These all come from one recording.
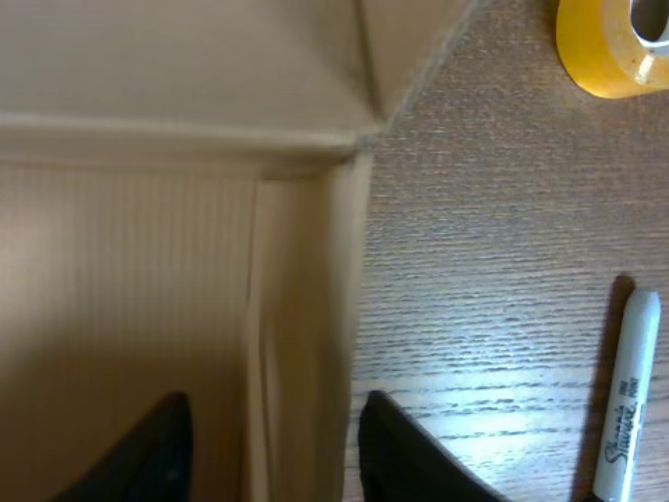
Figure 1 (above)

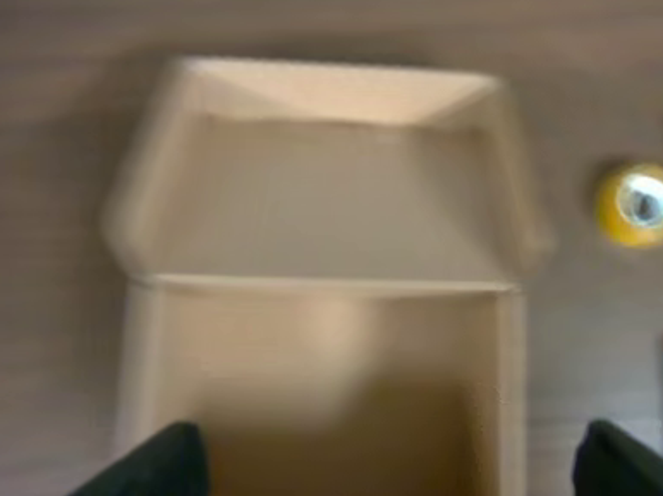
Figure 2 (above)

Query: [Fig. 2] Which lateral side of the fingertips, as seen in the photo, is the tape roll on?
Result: right
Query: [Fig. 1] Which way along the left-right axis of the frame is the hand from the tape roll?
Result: left
